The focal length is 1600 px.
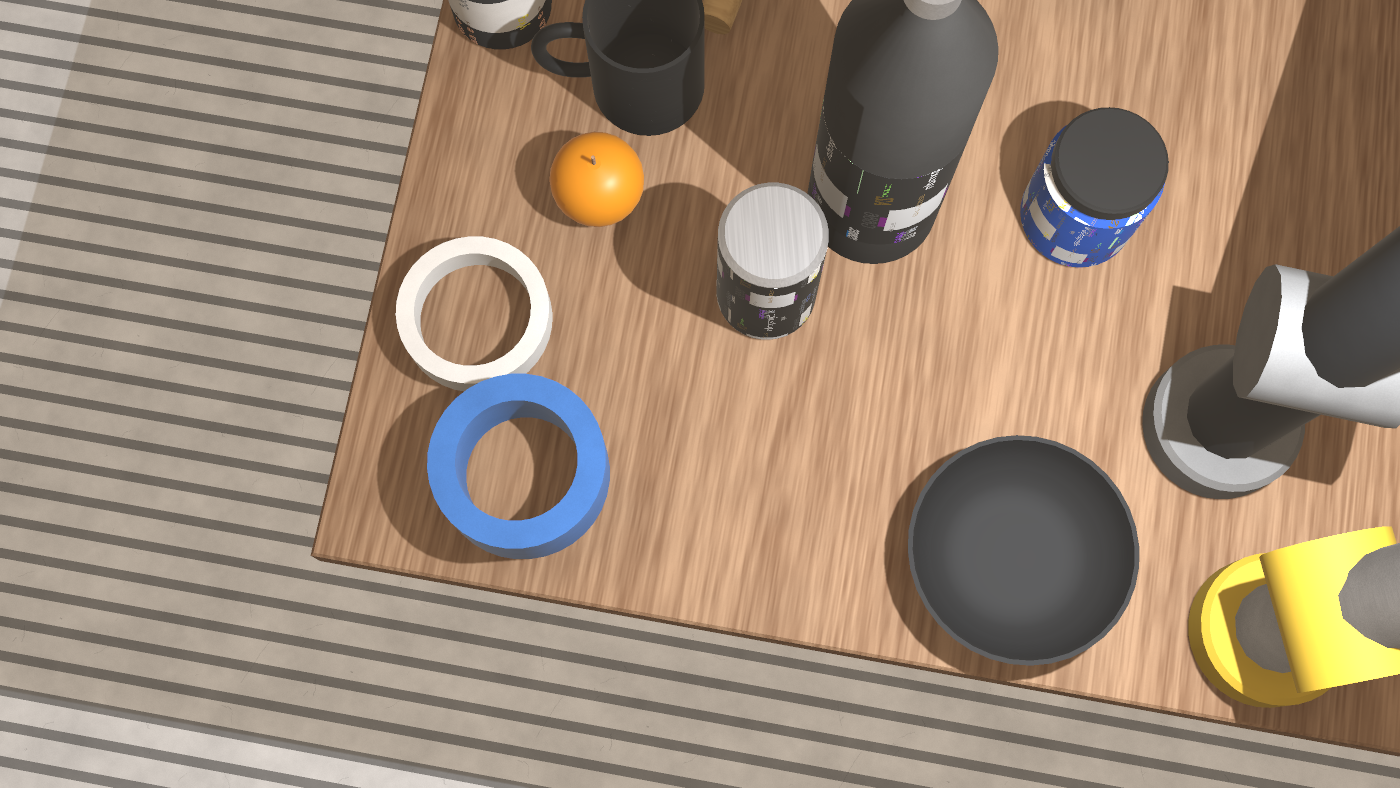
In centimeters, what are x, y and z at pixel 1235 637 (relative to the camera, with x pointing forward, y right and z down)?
(97.8, 32.7, 14.9)

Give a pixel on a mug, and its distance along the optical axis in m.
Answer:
(641, 47), 1.105 m

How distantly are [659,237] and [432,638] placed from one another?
71.1 cm

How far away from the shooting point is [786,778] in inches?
63.25

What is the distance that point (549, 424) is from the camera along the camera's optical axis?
1.046 m

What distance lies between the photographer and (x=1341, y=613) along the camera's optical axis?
0.848m

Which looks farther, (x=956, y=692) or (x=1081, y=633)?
(x=956, y=692)

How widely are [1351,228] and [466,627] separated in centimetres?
95.0

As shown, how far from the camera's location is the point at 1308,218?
107.8 centimetres

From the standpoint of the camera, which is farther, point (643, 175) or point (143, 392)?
point (143, 392)

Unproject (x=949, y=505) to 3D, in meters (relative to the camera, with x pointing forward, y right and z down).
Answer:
(1.021, 0.159, 0.071)

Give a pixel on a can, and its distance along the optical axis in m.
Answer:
(770, 259), 0.944 m

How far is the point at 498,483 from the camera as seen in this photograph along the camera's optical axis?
1.037 meters

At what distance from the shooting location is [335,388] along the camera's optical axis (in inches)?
67.05

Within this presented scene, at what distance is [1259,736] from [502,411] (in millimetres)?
969

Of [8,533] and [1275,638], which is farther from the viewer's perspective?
[8,533]

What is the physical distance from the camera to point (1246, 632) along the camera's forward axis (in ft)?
3.148

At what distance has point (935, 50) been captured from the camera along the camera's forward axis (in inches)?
31.90

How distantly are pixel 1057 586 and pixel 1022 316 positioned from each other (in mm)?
180
